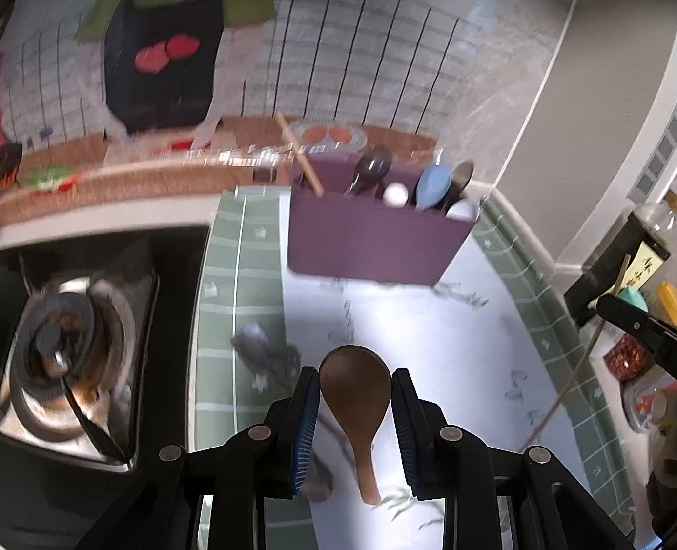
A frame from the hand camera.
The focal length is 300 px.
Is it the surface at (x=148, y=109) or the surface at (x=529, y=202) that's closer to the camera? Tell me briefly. The surface at (x=148, y=109), it seems.
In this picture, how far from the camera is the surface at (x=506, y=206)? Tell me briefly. The camera is 44.1 cm from the surface at (x=506, y=206).
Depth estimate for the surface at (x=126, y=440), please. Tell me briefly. It's 16.2 cm away.
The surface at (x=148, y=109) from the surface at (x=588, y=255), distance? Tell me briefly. Approximately 66.8 cm.
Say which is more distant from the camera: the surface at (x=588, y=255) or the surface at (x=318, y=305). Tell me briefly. The surface at (x=588, y=255) is the more distant one.
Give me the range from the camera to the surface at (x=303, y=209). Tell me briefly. About 25.8 cm.
